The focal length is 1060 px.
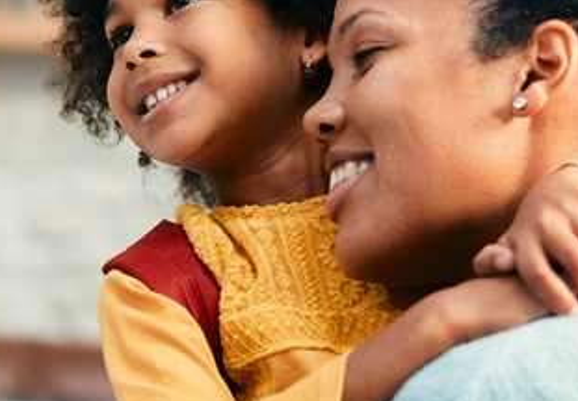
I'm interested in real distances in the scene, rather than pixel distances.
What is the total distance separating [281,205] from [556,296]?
444mm

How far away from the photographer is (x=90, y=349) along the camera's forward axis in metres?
3.87

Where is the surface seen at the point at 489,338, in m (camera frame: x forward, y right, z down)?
(0.62, 0.11, 0.08)

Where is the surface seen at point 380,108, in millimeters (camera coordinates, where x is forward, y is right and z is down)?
(802, 66, -67)

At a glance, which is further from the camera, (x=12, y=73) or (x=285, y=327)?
(x=12, y=73)

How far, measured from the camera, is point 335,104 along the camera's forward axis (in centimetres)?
85

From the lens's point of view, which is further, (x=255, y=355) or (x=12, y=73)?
(x=12, y=73)

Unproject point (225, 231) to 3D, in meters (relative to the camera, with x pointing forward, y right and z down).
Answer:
(1.03, -0.06, 0.03)

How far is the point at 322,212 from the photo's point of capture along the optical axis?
1.03 metres

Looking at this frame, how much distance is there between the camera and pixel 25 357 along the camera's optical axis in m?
3.74

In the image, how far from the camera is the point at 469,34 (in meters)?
0.80

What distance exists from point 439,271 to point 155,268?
25cm

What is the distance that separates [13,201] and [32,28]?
0.73 m

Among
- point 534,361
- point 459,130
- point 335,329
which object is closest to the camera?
point 534,361

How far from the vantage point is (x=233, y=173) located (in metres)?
1.11

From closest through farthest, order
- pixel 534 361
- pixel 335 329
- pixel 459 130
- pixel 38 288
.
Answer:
1. pixel 534 361
2. pixel 459 130
3. pixel 335 329
4. pixel 38 288

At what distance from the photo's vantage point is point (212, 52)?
106 cm

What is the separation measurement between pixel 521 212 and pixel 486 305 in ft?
0.24

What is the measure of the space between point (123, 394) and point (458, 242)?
292 mm

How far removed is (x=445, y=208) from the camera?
791 mm

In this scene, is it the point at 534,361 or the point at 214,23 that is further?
the point at 214,23

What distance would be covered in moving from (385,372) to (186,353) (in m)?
0.25

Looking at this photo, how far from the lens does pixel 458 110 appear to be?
79cm
